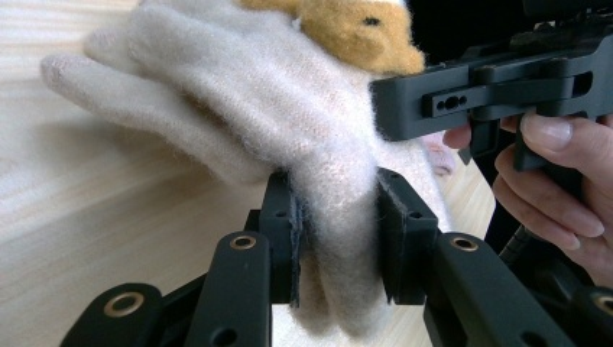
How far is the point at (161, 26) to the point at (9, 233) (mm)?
95 millimeters.

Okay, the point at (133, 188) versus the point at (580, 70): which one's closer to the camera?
The point at (580, 70).

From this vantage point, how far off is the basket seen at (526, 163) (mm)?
Not in frame.

